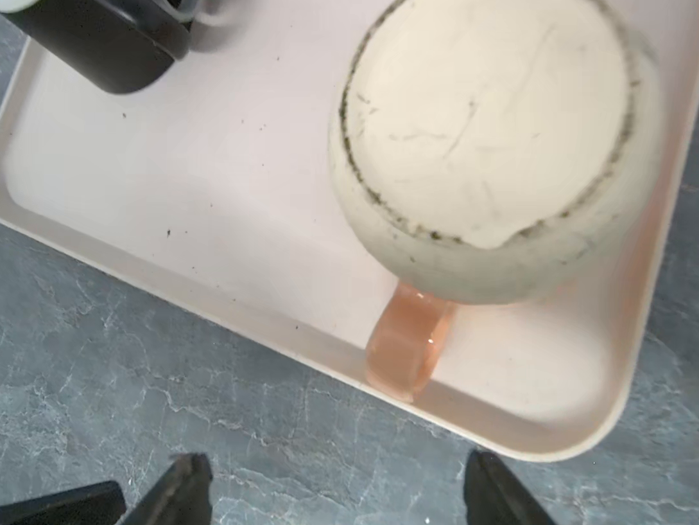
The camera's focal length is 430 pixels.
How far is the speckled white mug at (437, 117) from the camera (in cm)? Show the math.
True span: about 7.7 cm
Endpoints: (370, 28), (560, 282)
Apparent span = sqrt((560 - 370)^2 + (282 - 28)^2) = 317 px
Distance from the camera = focal length * true span / apparent span = 430 * 7.7 / 317 = 10.4 cm
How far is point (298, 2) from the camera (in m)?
0.241
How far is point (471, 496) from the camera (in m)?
0.092
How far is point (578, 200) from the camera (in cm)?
9.2
